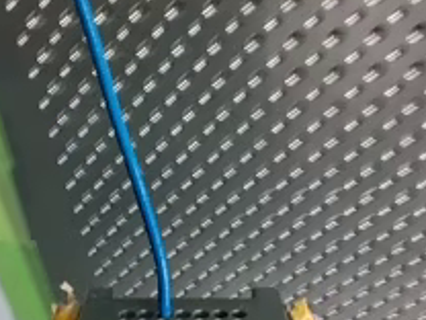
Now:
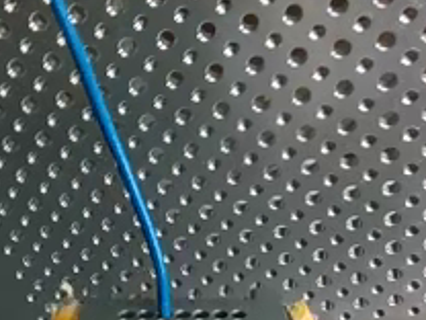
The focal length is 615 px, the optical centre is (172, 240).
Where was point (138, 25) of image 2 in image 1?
[243, 93]
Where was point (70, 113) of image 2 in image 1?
[170, 153]
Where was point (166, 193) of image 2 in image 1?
[241, 226]
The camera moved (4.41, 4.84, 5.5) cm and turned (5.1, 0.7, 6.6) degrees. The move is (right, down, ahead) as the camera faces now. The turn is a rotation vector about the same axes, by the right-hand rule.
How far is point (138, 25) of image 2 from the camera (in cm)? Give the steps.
Match in image 1: (243, 93)
Lens distortion: small
Corrected for the turn = (243, 93) rotated by (-5.1, -0.7, -6.6) degrees = (220, 143)
Disparity in y = 143 - 25 = 118 px
Pixels from centre = 143 - 240 = -97 px
Depth = (focal length * move down - pixels from centre * move ahead) / disparity = (615 * 4.84 - (-97) * 5.5) / 118 = (2976.6 - (-533.5)) / 118 = 3510.1 / 118 = 29.7 cm
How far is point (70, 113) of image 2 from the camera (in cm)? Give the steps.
Match in image 1: (170, 153)
Lens distortion: small
Corrected for the turn = (170, 153) rotated by (-5.1, -0.7, -6.6) degrees = (156, 209)
Disparity in y = 209 - 113 = 96 px
Pixels from centre = 209 - 240 = -31 px
Depth = (focal length * move down - pixels from centre * move ahead) / disparity = (615 * 4.84 - (-31) * 5.5) / 96 = (2976.6 - (-170.5)) / 96 = 3147.1 / 96 = 32.8 cm
